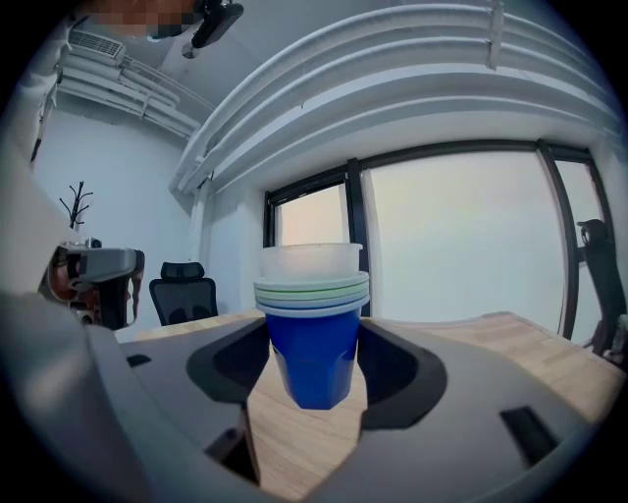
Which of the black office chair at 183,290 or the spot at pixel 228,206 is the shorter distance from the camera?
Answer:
the black office chair at 183,290
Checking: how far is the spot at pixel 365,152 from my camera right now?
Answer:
94.5 cm
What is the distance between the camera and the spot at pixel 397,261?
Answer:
89.4 cm
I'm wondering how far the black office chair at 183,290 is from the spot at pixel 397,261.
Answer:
155.1 cm
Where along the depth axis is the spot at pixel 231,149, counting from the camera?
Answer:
102.1 cm
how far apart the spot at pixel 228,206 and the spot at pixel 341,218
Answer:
118.9 cm
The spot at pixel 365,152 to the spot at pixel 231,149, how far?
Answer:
108.2 cm
